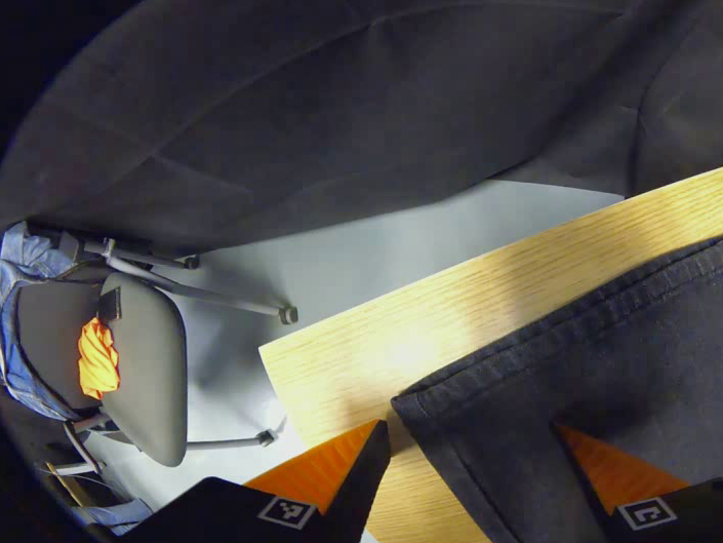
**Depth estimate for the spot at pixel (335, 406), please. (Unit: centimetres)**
16.0 cm.

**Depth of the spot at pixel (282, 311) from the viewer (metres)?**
1.112 m.

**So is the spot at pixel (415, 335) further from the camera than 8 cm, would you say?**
Yes.

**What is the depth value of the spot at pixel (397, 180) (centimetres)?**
75.6 cm.

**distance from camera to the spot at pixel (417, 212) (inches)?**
38.9 in.

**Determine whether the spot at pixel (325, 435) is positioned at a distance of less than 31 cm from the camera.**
Yes.

